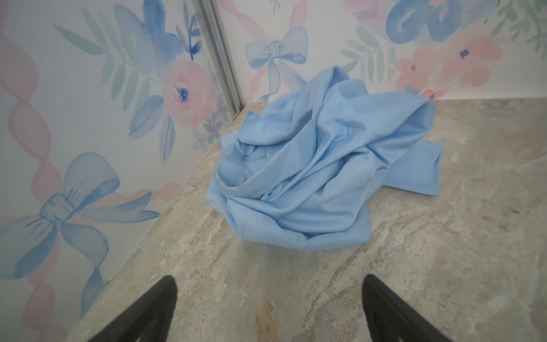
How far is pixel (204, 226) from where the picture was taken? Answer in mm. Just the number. 256
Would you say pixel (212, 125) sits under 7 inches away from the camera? No.
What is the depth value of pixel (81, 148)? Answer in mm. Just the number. 236
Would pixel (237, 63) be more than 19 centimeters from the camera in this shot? Yes.
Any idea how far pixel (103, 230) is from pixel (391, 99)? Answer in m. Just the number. 0.391
